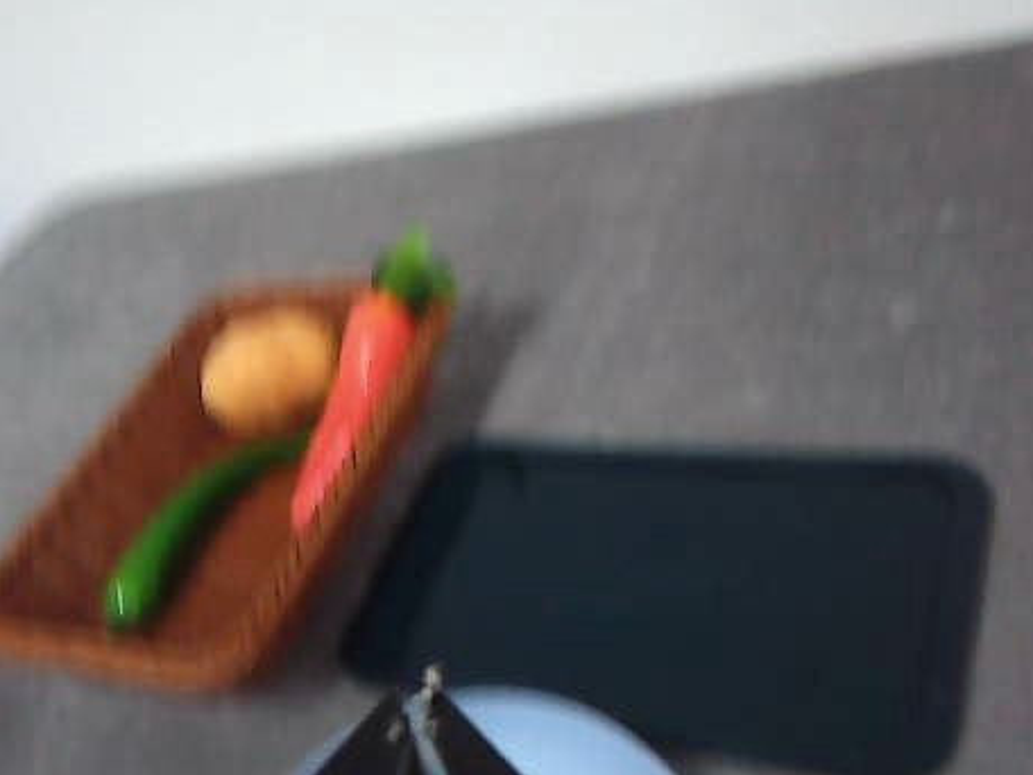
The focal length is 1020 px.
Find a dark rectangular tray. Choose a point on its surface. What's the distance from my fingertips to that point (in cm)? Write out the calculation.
Where the fingertips would meet: pixel (422, 765), depth ≈ 12.3 cm
Dark rectangular tray: pixel (678, 594), depth ≈ 44.9 cm
Ahead = object depth - fingertip depth = 44.9 - 12.3 = 32.6 cm
Right of the fingertips ≈ 11.5 cm
Down from the fingertips ≈ 0.3 cm
Straight-line distance = √(ahead² + right² + down²) = √(32.6² + 11.5² + 0.3²) = 34.6 cm
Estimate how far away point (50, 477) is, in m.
0.707
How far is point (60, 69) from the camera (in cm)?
92.8
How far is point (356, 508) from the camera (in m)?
0.545
